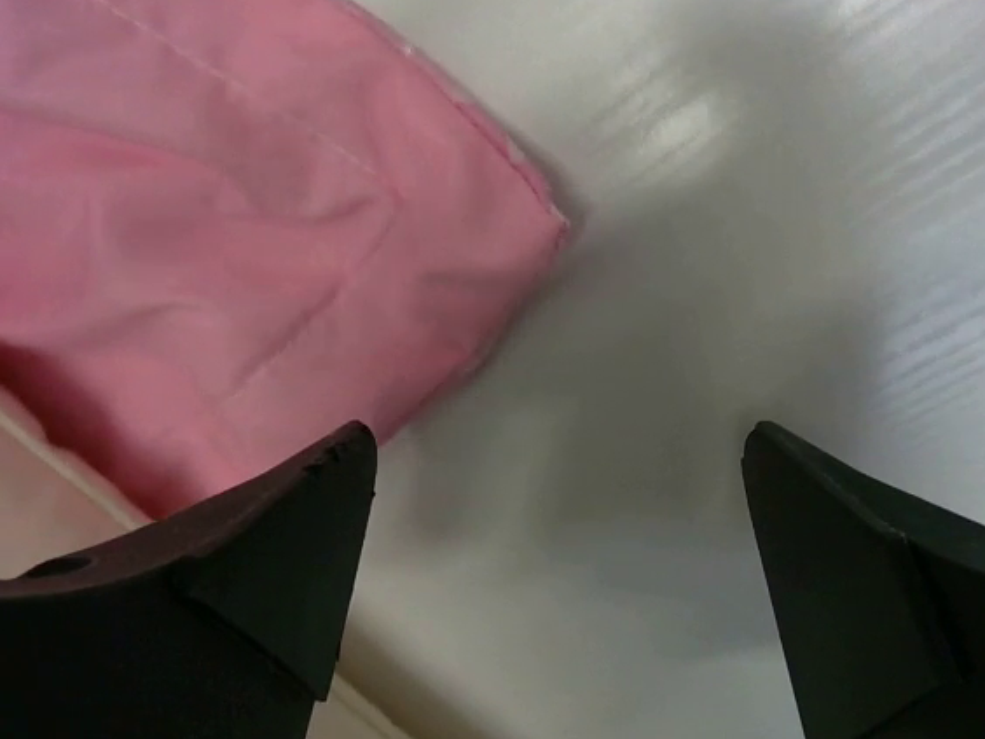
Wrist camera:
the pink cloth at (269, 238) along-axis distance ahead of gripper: 3.4 centimeters
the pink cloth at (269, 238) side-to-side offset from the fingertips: 6.3 centimeters left
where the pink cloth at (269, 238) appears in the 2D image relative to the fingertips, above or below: above
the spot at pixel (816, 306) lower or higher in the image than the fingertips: higher
